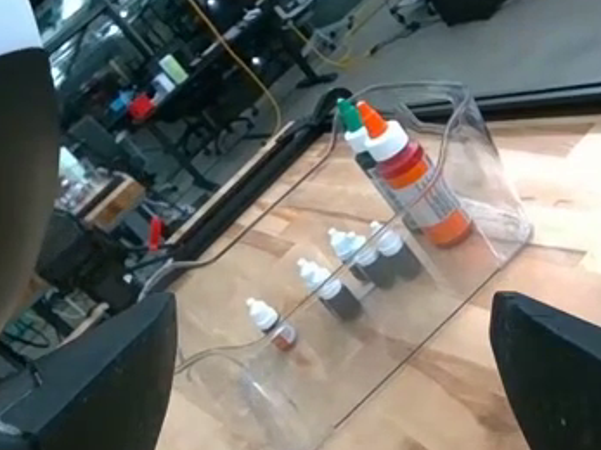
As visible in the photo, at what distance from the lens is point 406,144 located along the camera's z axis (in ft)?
1.25

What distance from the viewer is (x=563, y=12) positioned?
109.54 inches

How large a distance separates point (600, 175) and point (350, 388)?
212mm

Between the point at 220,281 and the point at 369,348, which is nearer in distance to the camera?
the point at 369,348

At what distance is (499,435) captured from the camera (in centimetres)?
27.2

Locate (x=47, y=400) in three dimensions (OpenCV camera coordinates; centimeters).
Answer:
(-2.9, 2.0, 6.4)

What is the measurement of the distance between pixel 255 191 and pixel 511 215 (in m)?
0.49

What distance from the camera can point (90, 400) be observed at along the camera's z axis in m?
0.07

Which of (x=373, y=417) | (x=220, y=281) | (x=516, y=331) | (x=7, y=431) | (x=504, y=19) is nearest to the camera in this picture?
(x=7, y=431)

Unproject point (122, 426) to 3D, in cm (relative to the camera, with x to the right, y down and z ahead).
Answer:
(-2.5, 2.8, 7.7)

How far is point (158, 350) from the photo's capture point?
0.09 metres

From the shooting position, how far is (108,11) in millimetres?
4105

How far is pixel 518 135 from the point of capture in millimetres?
470

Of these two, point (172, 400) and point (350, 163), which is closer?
point (172, 400)

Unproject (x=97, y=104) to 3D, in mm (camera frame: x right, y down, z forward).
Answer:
(-1507, -894, 4175)

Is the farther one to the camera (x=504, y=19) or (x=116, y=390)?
(x=504, y=19)

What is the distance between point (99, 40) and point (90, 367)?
14.799ft

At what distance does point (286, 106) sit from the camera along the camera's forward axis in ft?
16.54

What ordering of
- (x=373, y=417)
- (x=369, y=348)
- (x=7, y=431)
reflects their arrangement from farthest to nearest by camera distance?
1. (x=369, y=348)
2. (x=373, y=417)
3. (x=7, y=431)

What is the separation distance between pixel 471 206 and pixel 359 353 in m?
0.12

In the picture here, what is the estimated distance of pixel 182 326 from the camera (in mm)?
627

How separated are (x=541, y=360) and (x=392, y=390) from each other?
258 mm

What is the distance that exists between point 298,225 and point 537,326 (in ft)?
1.74
